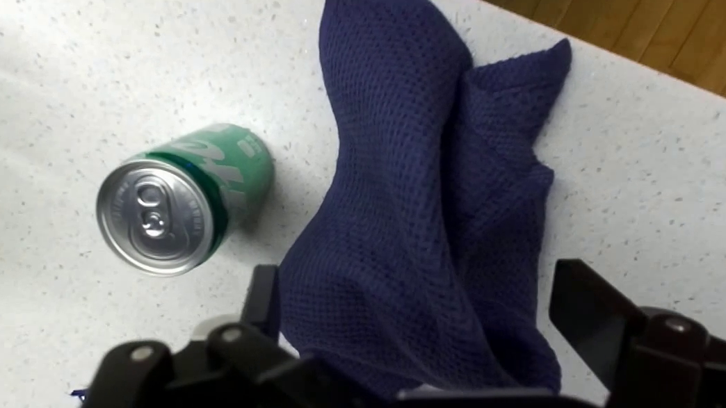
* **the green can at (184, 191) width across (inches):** 2.0
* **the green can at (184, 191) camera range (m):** 0.216
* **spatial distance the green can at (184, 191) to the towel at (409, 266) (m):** 0.120
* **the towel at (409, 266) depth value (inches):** 10.4
